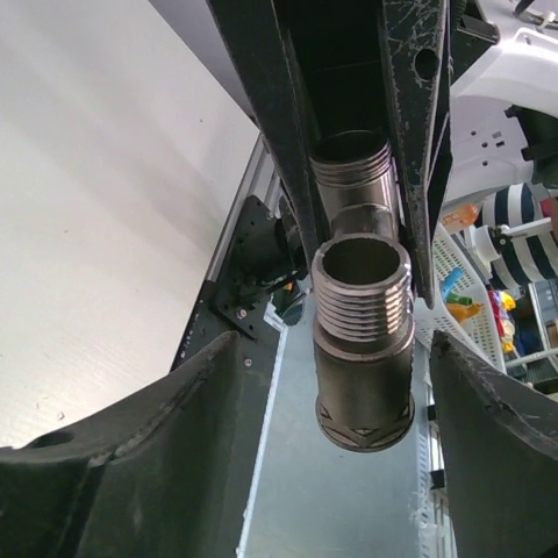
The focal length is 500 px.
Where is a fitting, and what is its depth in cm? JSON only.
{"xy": [362, 337], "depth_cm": 10.4}
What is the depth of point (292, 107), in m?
0.159
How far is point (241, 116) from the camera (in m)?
0.726
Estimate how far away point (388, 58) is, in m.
0.152
